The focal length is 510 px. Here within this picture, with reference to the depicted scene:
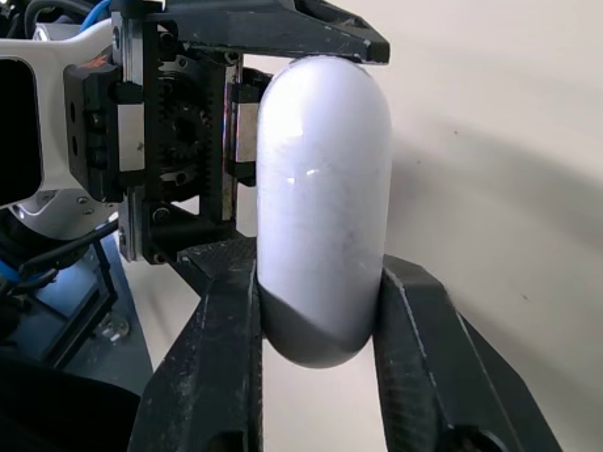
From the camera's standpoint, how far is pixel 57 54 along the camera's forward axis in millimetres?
146

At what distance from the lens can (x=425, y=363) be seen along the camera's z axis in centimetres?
6.6

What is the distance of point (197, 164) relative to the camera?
158 mm

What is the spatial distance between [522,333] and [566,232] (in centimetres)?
3.8

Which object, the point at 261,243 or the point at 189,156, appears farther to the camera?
the point at 189,156

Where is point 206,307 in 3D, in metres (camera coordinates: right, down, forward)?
(-0.014, 0.012, 0.073)

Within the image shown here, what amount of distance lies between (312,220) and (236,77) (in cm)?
8.9

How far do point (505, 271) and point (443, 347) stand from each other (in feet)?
0.43

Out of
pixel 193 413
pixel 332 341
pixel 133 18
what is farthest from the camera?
pixel 133 18

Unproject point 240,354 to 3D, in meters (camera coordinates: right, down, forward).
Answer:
(-0.008, 0.017, 0.065)

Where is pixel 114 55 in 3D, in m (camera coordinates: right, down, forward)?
(-0.053, -0.048, 0.141)

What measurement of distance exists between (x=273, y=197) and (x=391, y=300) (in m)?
0.02

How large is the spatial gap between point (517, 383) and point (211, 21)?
98mm

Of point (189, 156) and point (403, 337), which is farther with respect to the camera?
point (189, 156)

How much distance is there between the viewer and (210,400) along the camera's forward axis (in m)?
0.06

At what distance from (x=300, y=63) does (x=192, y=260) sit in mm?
74

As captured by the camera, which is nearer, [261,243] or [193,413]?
[193,413]

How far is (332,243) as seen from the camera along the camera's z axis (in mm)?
77

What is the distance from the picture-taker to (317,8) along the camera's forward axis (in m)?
0.10

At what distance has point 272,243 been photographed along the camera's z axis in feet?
0.26

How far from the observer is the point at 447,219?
21.1 cm

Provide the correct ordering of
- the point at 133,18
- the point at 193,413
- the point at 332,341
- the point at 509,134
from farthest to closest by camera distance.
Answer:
the point at 509,134 > the point at 133,18 > the point at 332,341 > the point at 193,413

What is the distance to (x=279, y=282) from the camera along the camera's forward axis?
7.9 centimetres
